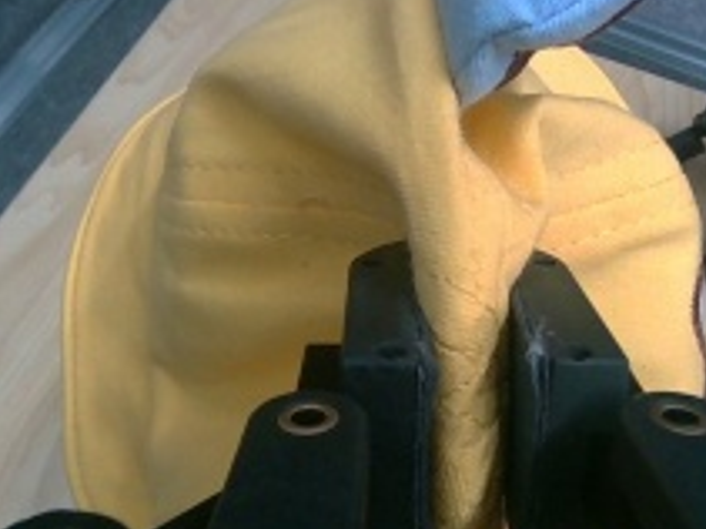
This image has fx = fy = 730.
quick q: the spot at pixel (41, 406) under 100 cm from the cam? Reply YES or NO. YES
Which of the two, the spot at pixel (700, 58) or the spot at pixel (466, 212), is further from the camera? The spot at pixel (700, 58).
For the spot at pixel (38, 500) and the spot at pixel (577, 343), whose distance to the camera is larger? The spot at pixel (38, 500) is further away.
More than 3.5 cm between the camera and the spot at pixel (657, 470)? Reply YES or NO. YES
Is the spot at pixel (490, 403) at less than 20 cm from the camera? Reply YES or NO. YES
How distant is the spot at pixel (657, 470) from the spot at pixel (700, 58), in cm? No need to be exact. It comes to 142 cm.
